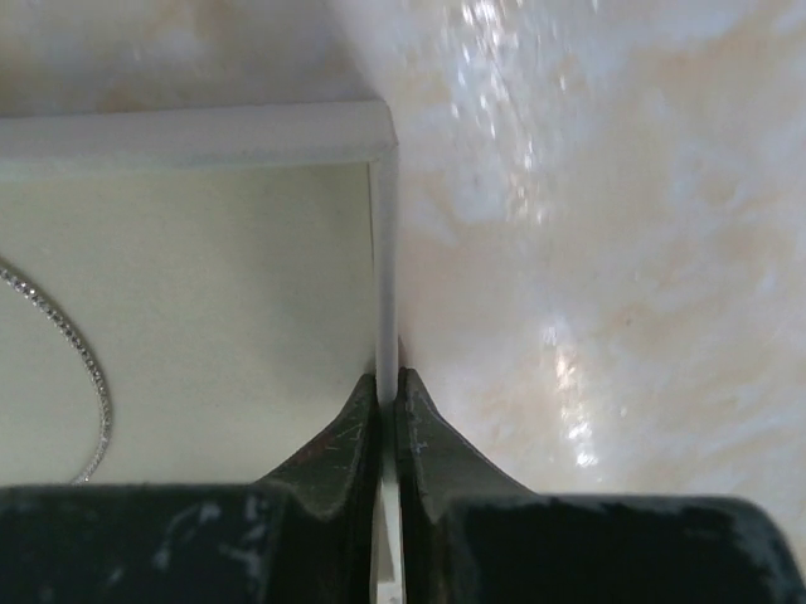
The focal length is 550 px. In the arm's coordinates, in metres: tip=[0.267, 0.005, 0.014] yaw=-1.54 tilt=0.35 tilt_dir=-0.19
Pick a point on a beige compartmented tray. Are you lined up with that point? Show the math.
Beige compartmented tray: at (195, 223)
Spot straight below the gripper: (391, 375)
Offset right in the image ≈ -0.044 m
Offset up in the image ≈ 0.047 m
Image right, in the arm's axes = (cos(yaw), sin(yaw)) = (cos(-1.54), sin(-1.54)) = (0.031, -1.000)
Image up, in the arm's axes = (-sin(yaw), cos(yaw)) = (1.000, 0.031)
Move = offset right * image right + offset up * image up = -0.044 * (0.031, -1.000) + 0.047 * (1.000, 0.031) = (0.046, 0.045) m
Goal = tip + move = (0.267, 0.005) + (0.046, 0.045) = (0.313, 0.050) m
Length of the move = sqrt(0.046^2 + 0.045^2) = 0.064 m
Lined up (within 0.02 m)? 0.064 >= 0.02, so no
